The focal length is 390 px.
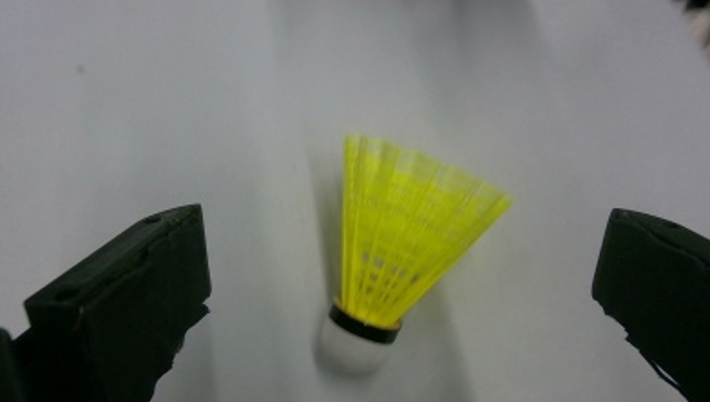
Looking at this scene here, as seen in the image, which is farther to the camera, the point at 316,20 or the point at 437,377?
the point at 316,20

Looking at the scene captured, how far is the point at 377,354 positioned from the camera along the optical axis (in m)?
0.137

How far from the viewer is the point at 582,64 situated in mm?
194

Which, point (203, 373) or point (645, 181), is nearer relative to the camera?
point (203, 373)

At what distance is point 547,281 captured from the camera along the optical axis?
162mm

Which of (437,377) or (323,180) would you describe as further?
(323,180)

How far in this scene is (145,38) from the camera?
7.95 inches

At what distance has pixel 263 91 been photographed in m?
0.192

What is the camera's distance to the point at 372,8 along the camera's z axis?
20.7cm

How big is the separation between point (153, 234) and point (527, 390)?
14.6 centimetres

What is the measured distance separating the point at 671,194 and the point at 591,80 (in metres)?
0.065

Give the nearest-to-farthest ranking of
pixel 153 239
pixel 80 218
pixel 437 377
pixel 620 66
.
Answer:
pixel 153 239
pixel 437 377
pixel 80 218
pixel 620 66

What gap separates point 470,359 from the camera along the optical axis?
6.03 inches

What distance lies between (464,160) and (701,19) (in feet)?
0.683

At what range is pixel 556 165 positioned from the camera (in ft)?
0.584

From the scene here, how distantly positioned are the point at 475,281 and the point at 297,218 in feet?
0.263

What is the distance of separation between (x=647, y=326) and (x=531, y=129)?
0.127m

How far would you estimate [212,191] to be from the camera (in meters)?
0.176

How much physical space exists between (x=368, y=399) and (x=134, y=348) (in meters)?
0.107

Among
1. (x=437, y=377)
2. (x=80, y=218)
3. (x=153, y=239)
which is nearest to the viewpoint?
(x=153, y=239)

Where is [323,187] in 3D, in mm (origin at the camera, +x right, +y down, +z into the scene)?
(-14, -6, 177)

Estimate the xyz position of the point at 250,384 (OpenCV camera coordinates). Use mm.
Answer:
(-40, 71, 151)

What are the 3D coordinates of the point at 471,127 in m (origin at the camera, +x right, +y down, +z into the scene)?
(0.055, -0.035, 0.184)
